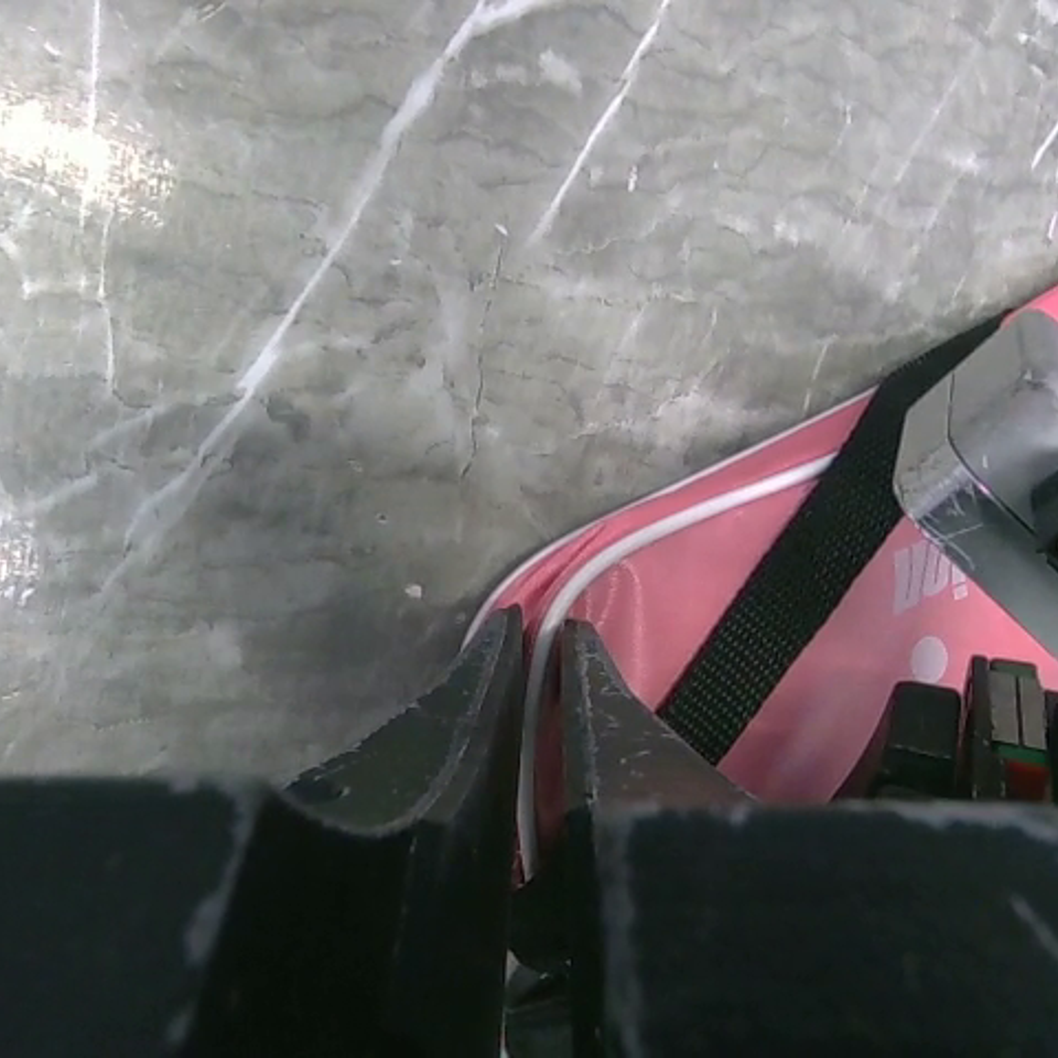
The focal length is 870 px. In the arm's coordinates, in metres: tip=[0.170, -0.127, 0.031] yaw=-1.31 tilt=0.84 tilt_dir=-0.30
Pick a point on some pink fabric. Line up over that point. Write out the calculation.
Pink fabric: pixel (911, 618)
Where the gripper would land: (491, 603)
Error right in the picture ≈ 0.101 m
Error up in the picture ≈ -0.013 m
Picture right, in the arm's axes = (cos(yaw), sin(yaw)) = (cos(-1.31), sin(-1.31)) = (0.258, -0.966)
Picture up, in the arm's axes = (-sin(yaw), cos(yaw)) = (0.966, 0.258)
Move = error right * picture right + error up * picture up = 0.101 * (0.258, -0.966) + (-0.013) * (0.966, 0.258) = (0.014, -0.101) m
Goal = tip + move = (0.170, -0.127) + (0.014, -0.101) = (0.184, -0.228) m
Length of the move = sqrt(0.014^2 + (-0.101)^2) = 0.102 m
Lined up already (within 0.02 m)? 0.102 >= 0.02, so no
